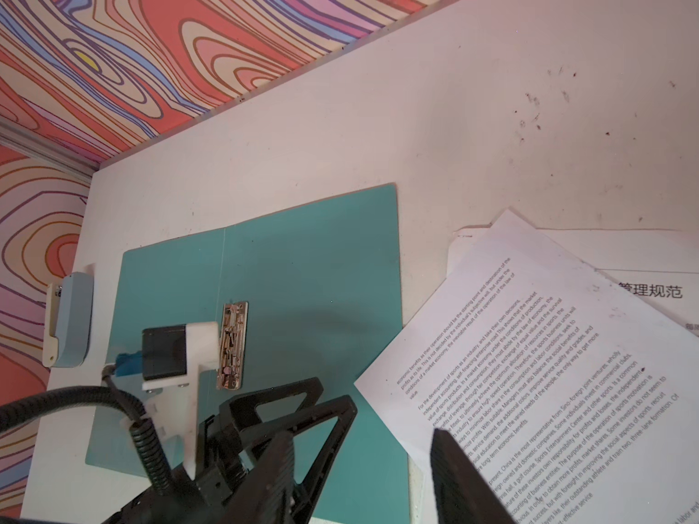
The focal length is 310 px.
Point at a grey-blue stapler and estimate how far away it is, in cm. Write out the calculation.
Pixel: (71, 327)
Opposite edges: (65, 368), (71, 274)
Span in pixels = √((71 - 65)² + (368 - 274)²) = 94 px
Physical span ≈ 14.7 cm
Distance from the camera = focal length × physical span / span in pixels = 310 × 14.7 / 94 = 48.5 cm
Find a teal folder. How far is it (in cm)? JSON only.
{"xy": [306, 265], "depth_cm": 36.5}
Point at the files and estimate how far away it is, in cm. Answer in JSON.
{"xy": [577, 379], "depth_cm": 23.4}
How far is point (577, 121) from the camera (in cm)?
27.6
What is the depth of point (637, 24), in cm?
27.3
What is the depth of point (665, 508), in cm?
20.0
